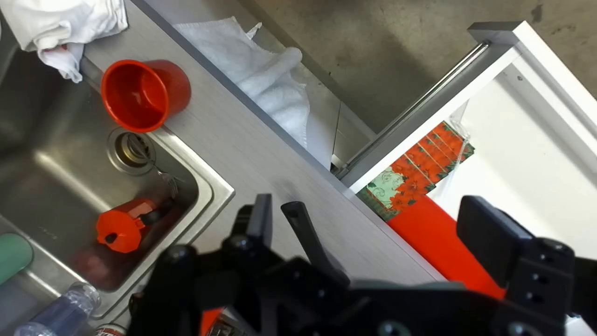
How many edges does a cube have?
A cube has twelve edges.

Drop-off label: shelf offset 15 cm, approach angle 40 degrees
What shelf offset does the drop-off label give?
15 cm

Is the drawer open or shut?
The drawer is open.

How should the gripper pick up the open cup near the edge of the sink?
Gently, by its rim or sides

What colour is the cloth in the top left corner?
White

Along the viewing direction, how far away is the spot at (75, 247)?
28.2 inches from the camera.

